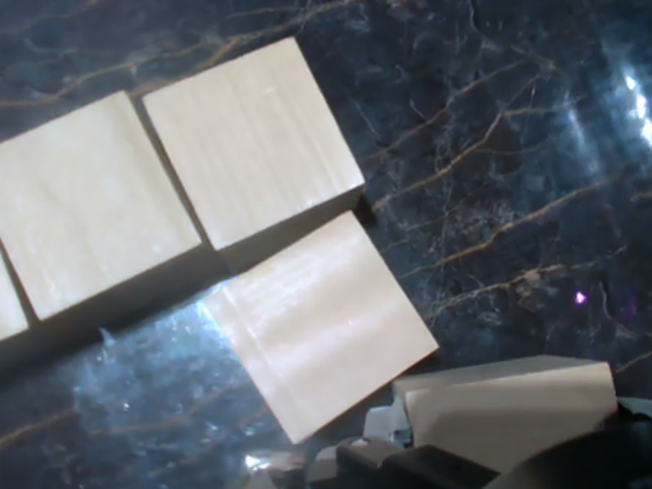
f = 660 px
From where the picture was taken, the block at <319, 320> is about 23 cm away.
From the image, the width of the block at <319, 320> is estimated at 6 cm.
